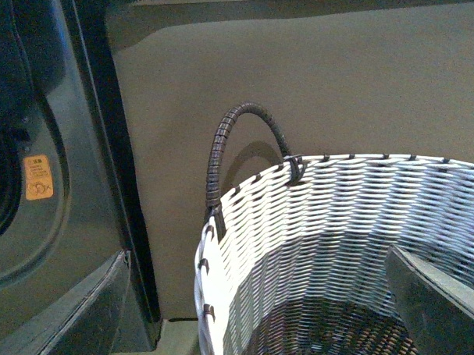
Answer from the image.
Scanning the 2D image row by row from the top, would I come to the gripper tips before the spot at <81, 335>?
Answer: yep
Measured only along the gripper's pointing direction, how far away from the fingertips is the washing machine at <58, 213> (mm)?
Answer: 272 mm
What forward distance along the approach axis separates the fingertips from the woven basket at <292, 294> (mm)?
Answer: 263 mm
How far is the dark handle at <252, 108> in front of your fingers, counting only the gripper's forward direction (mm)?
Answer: 225 mm
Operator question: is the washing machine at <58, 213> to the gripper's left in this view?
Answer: yep
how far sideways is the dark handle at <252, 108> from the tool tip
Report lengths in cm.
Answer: right: 1.9 cm
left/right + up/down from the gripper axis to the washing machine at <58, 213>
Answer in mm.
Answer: left: 238 mm; down: 177 mm
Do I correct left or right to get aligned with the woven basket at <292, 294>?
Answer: right
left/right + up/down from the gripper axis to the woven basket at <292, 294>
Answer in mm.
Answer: right: 99 mm; down: 326 mm
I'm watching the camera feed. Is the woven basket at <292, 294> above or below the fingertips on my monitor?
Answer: below
